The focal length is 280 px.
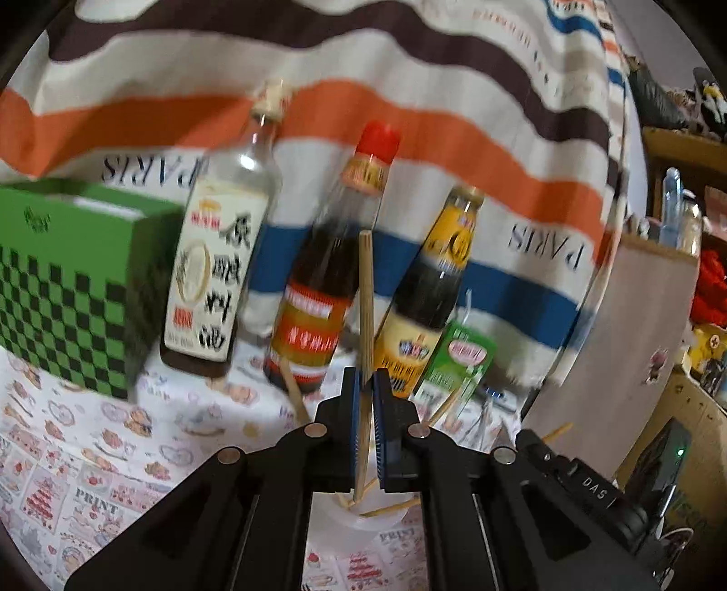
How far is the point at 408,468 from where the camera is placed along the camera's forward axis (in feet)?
0.23

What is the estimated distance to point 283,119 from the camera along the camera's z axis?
0.20m

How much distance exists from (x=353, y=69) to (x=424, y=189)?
0.14 metres

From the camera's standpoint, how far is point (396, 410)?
3.70 inches

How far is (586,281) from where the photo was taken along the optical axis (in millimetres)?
261

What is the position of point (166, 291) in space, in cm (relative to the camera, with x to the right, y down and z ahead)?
(-17.6, -1.1, 20.7)

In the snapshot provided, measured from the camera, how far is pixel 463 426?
0.33m

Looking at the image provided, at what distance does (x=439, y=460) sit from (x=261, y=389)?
20.6 cm

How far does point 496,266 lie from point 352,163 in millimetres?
231

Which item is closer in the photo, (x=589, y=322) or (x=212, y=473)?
(x=212, y=473)

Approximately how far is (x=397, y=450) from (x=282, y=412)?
0.569ft

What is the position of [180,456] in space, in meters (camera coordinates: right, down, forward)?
(-0.172, 0.146, 0.195)

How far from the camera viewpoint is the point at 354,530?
0.598 feet

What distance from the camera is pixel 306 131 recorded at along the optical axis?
199 millimetres

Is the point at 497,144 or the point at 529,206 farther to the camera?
the point at 529,206

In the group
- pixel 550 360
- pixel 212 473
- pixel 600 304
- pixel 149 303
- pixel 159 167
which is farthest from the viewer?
pixel 600 304

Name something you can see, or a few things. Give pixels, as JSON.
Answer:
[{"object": "pale wooden chopstick", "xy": [366, 318]}]

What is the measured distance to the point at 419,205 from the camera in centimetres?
25.5
